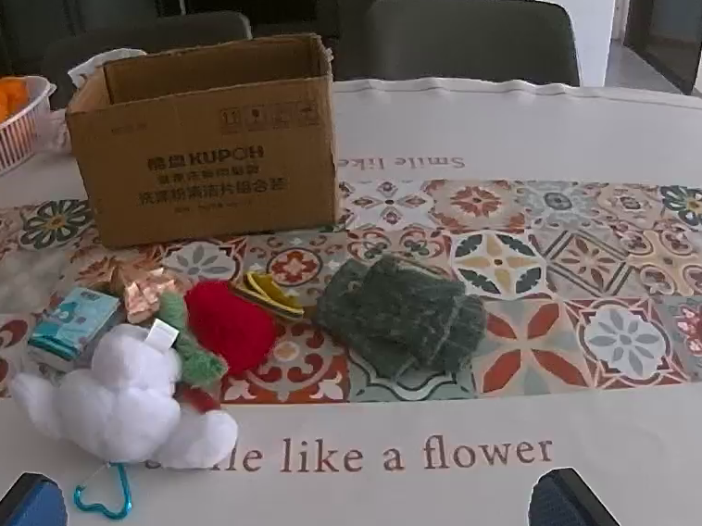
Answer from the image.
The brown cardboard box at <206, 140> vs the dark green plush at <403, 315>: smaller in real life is the dark green plush.
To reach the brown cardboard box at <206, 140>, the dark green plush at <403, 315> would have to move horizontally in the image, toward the left.
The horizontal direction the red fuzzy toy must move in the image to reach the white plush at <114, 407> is left.
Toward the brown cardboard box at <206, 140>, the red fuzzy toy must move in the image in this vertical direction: up.
